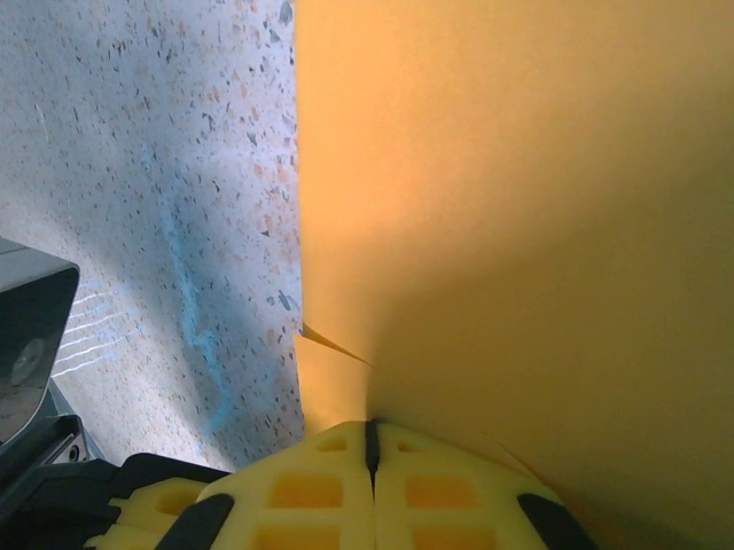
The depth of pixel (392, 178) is 0.070 meters.
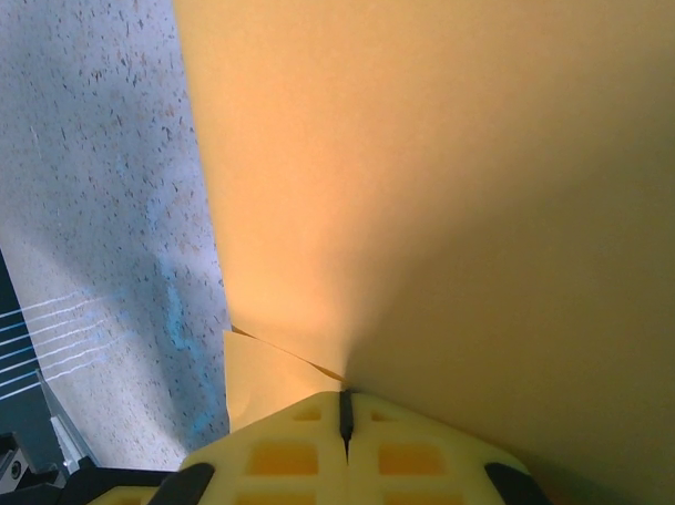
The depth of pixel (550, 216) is 0.053 meters.
